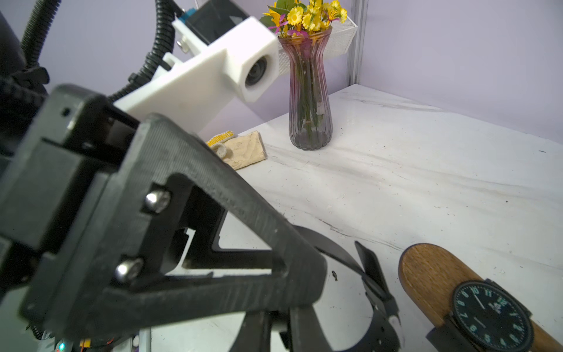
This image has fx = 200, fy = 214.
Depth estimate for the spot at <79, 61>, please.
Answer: Roughly 37.9 cm.
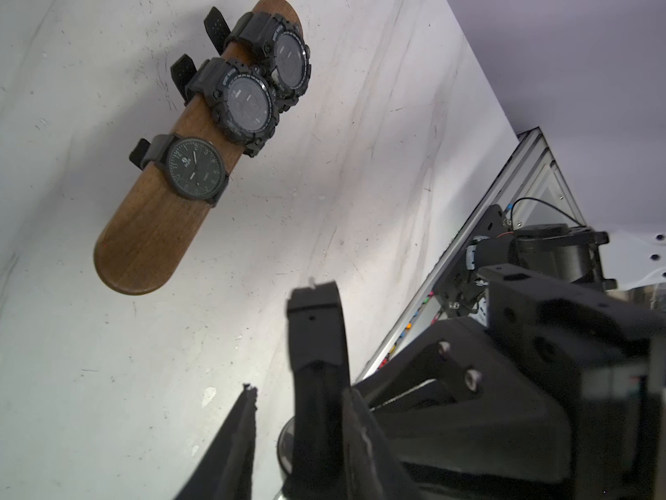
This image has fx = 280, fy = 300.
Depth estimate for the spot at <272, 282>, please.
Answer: Roughly 30.4 cm.
